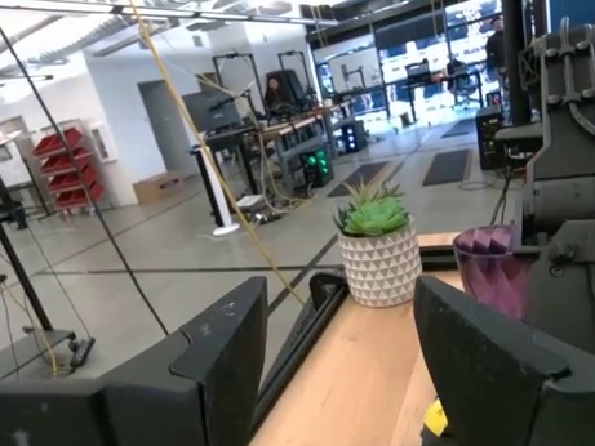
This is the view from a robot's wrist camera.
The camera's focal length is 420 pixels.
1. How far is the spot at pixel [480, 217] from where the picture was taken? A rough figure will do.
306 cm
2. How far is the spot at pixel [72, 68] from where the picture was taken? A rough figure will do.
550 cm
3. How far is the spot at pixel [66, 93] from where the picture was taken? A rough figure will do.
563 cm
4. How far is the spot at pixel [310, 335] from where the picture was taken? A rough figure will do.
64 cm
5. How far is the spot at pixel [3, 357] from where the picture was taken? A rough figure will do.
248 cm
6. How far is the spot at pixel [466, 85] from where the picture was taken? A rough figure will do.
541 cm
